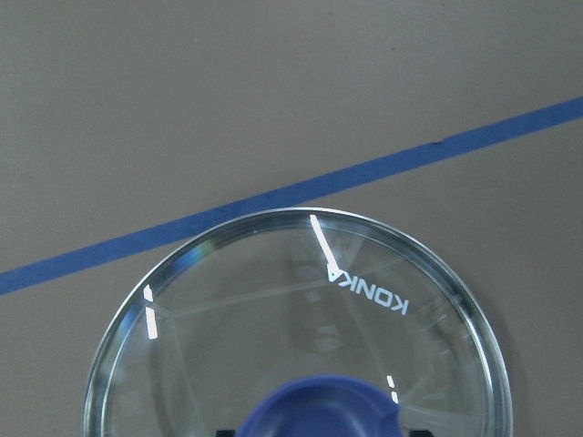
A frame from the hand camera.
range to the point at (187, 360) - 19.2 centimetres
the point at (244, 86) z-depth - 20.7 centimetres
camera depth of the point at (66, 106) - 20.5 centimetres
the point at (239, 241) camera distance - 19.6 centimetres
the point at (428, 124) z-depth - 20.6 centimetres
